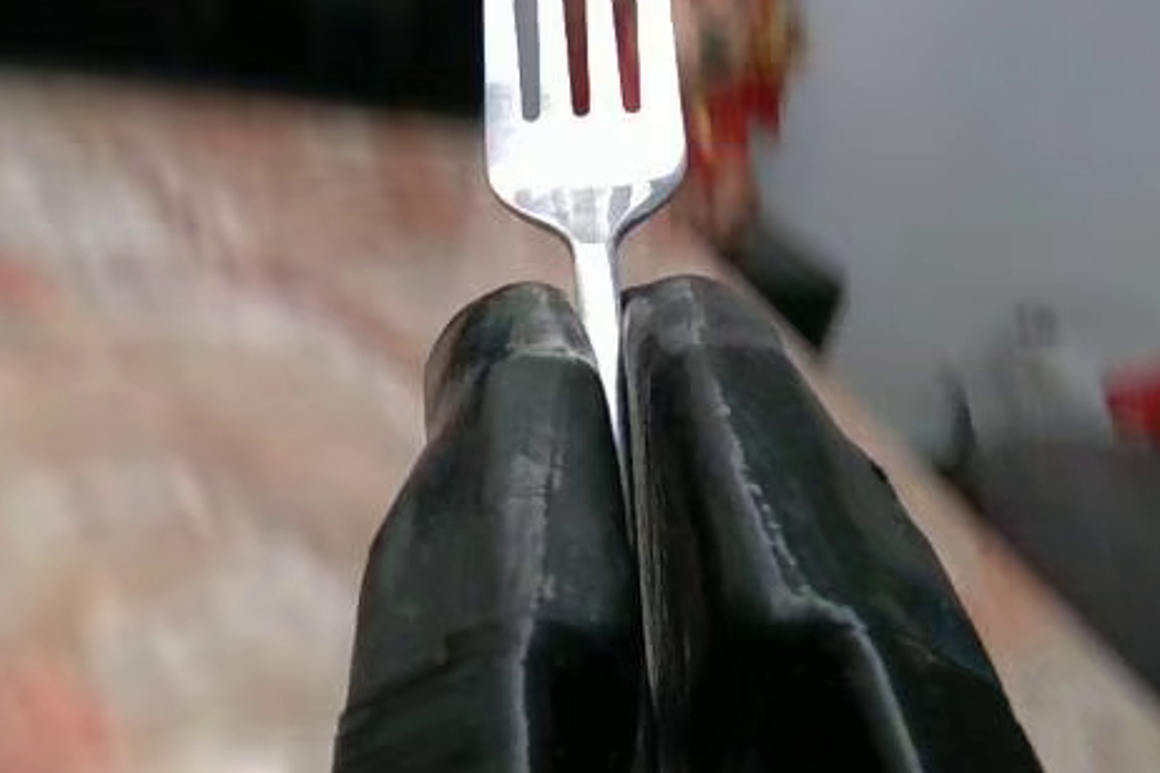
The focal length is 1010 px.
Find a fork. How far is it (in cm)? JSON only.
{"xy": [591, 174], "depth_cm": 11.4}
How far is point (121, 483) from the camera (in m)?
0.355
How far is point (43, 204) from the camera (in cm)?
57.6
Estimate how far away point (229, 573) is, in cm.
32.2
